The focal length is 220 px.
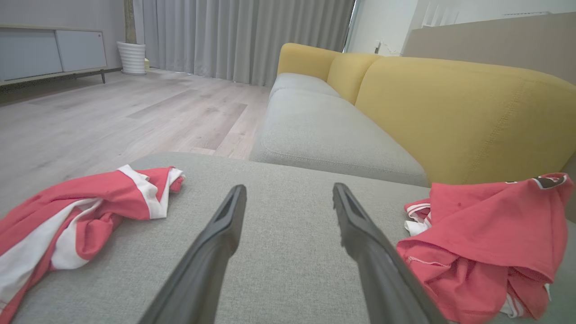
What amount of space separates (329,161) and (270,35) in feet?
11.064

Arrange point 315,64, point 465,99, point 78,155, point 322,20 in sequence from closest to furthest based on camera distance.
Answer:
1. point 465,99
2. point 78,155
3. point 315,64
4. point 322,20

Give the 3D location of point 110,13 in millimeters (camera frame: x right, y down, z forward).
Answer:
(-2117, -1902, 2492)

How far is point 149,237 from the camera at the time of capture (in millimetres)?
254

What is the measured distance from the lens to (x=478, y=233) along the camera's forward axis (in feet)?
0.845

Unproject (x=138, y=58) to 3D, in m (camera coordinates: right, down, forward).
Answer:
(-1.925, -1.470, 2.764)

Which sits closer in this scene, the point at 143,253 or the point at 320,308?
the point at 320,308

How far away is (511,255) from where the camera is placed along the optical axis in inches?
9.06

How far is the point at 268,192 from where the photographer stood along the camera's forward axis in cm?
36.8

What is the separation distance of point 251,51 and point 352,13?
5.240ft

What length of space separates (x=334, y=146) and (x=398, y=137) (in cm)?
45.3

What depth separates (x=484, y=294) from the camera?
21.5 cm

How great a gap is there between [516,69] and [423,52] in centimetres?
100.9

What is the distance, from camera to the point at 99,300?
0.621ft

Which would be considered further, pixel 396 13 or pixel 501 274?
pixel 396 13

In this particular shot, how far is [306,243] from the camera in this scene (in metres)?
0.279

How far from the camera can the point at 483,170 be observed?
0.597m

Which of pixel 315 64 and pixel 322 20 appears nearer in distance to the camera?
pixel 315 64

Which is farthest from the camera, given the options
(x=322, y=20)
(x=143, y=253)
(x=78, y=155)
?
(x=322, y=20)

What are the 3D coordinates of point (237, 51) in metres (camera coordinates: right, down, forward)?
(-0.776, -1.879, 3.384)

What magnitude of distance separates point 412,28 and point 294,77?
42.46 inches

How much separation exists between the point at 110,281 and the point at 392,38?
7.547 feet

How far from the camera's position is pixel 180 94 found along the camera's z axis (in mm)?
2292
